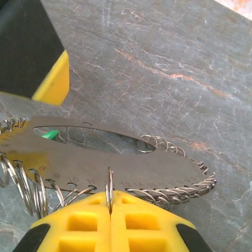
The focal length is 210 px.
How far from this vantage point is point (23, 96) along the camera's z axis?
10.5 cm

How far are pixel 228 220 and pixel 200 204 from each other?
0.03 meters

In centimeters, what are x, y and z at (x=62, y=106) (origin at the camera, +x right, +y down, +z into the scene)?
(-7.3, -2.3, 23.2)

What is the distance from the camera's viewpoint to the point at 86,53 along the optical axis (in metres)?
0.29

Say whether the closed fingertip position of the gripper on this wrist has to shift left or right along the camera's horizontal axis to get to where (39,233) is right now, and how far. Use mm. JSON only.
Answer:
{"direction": "left", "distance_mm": 19}

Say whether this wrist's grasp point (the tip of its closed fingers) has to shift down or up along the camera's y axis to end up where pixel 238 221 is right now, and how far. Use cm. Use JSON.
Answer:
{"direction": "down", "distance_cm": 5.1}

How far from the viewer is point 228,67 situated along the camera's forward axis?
327 mm

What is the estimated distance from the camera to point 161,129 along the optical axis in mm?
236

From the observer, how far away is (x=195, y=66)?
12.39 inches

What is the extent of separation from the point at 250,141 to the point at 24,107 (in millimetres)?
262

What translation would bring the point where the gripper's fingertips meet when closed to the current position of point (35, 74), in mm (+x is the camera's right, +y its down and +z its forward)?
(-43, -62, 13)

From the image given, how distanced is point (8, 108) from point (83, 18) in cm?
21.7

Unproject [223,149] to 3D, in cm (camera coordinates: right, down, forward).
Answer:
(10.7, 2.6, 23.4)

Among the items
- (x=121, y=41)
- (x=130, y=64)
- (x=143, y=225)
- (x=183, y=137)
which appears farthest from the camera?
(x=121, y=41)

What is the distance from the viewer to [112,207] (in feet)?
0.24

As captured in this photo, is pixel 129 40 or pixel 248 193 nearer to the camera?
pixel 248 193

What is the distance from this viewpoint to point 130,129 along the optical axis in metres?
0.23

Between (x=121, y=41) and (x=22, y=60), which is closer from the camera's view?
(x=22, y=60)

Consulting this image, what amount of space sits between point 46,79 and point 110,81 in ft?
0.52

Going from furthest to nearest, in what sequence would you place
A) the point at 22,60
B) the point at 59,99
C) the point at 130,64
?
the point at 130,64 → the point at 59,99 → the point at 22,60

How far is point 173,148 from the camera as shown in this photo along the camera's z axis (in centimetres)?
22.4

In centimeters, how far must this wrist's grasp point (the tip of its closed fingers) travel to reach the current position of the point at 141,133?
14.0

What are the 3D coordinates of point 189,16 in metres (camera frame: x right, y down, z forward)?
(0.125, -0.218, 0.410)

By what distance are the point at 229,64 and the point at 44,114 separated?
28.9 centimetres

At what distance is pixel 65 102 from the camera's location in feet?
0.77

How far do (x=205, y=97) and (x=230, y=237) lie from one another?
166 millimetres

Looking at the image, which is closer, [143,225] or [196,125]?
[143,225]
